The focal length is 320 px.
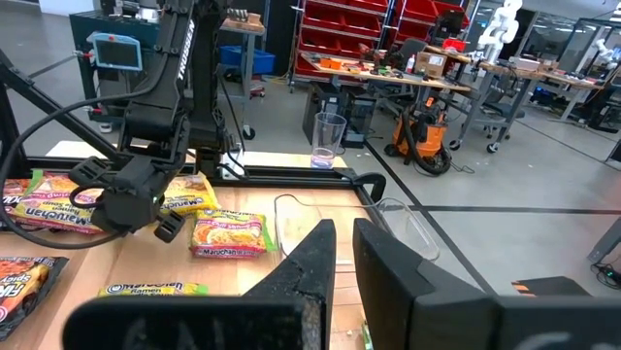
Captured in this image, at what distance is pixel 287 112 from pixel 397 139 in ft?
4.459

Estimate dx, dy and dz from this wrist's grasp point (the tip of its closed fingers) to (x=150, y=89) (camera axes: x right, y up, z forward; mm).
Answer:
(-227, 136, 309)

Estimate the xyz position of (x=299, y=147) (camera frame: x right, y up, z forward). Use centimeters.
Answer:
(-11.6, 28.6, 298.0)

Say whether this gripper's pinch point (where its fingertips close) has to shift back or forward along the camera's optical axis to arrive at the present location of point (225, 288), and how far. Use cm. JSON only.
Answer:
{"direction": "forward", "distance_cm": 38.0}

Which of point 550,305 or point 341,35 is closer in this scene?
point 550,305

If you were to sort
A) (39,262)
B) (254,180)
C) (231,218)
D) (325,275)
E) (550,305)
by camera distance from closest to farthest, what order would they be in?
(550,305) → (325,275) → (39,262) → (231,218) → (254,180)

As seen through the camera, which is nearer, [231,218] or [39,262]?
[39,262]

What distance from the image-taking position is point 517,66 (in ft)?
10.879

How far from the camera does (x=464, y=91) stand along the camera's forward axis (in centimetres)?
340.2

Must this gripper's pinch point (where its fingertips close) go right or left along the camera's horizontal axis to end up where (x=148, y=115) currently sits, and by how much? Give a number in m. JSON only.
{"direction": "left", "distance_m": 0.226}

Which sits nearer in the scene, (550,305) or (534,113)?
(550,305)

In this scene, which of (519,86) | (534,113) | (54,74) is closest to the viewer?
(54,74)

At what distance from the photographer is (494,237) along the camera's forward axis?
2257 mm

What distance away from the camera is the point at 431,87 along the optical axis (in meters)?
3.313

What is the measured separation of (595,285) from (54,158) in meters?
2.806

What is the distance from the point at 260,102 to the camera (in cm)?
389.4

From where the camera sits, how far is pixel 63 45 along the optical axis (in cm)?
390.5

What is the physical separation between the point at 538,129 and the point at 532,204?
3045 mm

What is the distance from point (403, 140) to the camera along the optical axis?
311.8cm

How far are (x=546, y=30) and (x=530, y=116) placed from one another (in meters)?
1.437

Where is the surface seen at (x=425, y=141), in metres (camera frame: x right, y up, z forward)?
(1.092, 0.345, 2.991)

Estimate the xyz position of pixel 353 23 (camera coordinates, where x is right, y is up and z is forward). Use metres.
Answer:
(0.582, 2.117, 4.295)

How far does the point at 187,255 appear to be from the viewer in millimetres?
532

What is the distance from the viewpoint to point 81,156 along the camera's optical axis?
699mm

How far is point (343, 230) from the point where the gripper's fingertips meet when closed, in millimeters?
567

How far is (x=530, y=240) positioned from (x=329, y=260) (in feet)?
9.149

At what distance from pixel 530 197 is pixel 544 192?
0.306 metres
